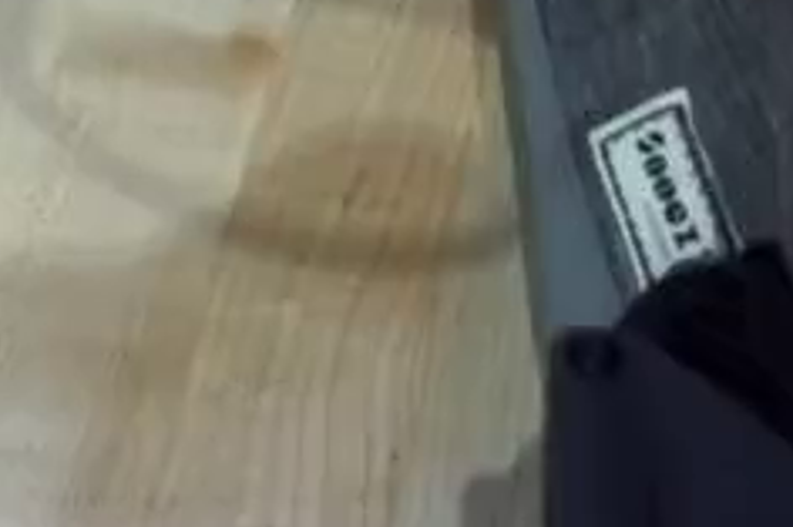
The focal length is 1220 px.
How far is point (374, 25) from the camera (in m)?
0.28
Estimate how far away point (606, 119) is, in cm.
22.8
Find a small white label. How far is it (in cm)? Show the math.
Location: (653, 162)
Edge pixels: (609, 204), (708, 172)
Span in pixels = √((708 - 609)² + (204 - 172)²) = 104 px
Physical span ≈ 1.9 cm
Depth = focal length · physical span / span in pixels = 1220 · 1.9 / 104 = 22.3 cm
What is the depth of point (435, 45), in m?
0.28
